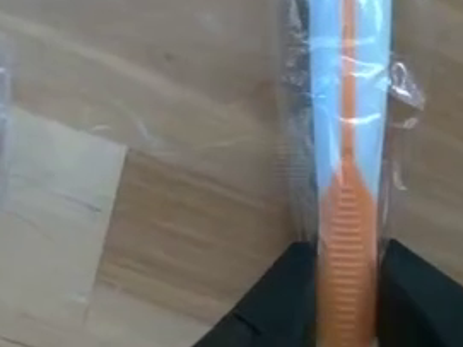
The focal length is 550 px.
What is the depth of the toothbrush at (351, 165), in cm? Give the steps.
True size: about 1.1 cm
Edge pixels: (315, 165), (380, 165)
Apparent size = 380 - 315 = 65 px
Depth = focal length * true size / apparent size = 550 * 1.1 / 65 = 9.3 cm
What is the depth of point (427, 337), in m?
0.071
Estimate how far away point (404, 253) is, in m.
0.097
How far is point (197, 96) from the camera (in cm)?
10.0
